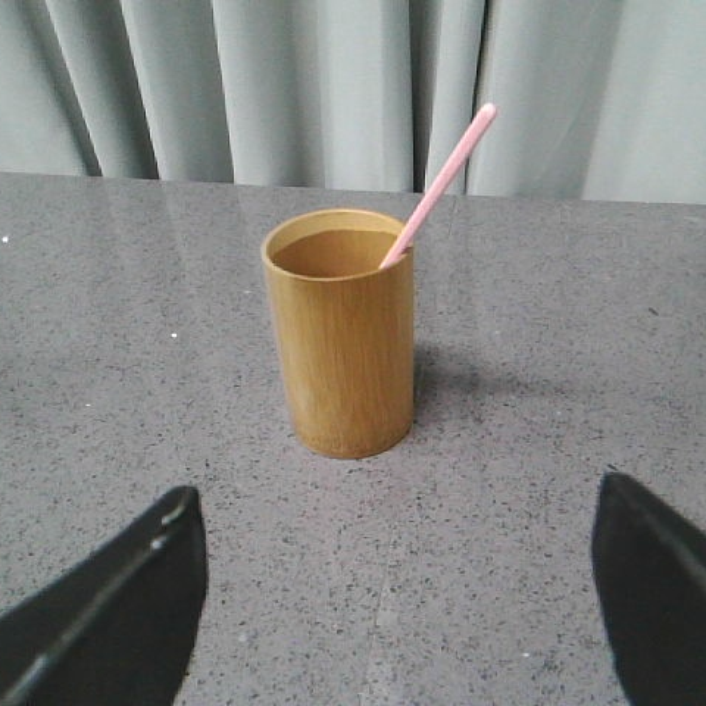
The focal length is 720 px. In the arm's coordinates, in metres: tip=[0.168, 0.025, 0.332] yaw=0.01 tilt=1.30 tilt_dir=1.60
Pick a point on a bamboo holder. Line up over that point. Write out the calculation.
Bamboo holder: at (340, 309)
Going straight down, the gripper lands: below the image
Error right in the image: about -0.041 m
Error up in the image: about 0.228 m
Image right, in the arm's axes = (cos(yaw), sin(yaw)) = (cos(0.01), sin(0.01)) = (1.000, 0.010)
Image up, in the arm's axes = (-sin(yaw), cos(yaw)) = (-0.010, 1.000)
Move = error right * image right + error up * image up = -0.041 * (1.000, 0.010) + 0.228 * (-0.010, 1.000) = (-0.043, 0.228) m
Target = tip + move = (0.168, 0.025) + (-0.043, 0.228) = (0.125, 0.253) m
Length of the move = sqrt((-0.043)^2 + 0.228^2) = 0.232 m
Already lined up (within 0.02 m)? 0.232 >= 0.02, so no
